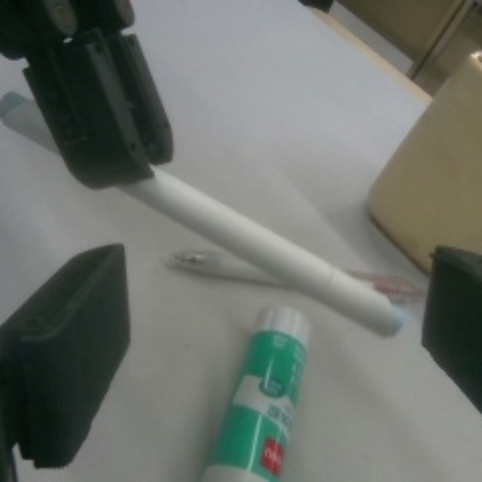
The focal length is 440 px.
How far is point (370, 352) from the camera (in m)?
0.22
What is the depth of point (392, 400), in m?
0.20
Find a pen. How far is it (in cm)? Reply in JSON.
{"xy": [209, 264], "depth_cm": 21.1}
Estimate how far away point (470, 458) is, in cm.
19.7
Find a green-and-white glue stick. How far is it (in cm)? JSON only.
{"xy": [248, 456], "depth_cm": 14.0}
